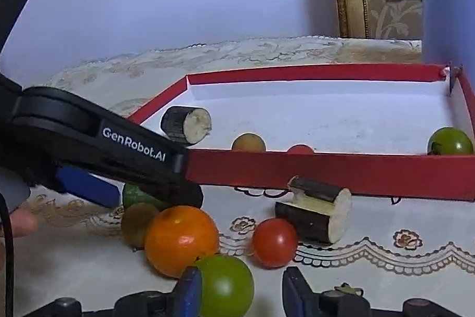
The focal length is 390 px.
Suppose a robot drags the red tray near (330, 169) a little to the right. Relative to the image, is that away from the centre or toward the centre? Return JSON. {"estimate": "away from the centre"}
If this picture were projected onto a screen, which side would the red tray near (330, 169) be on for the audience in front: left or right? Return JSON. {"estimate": "right"}
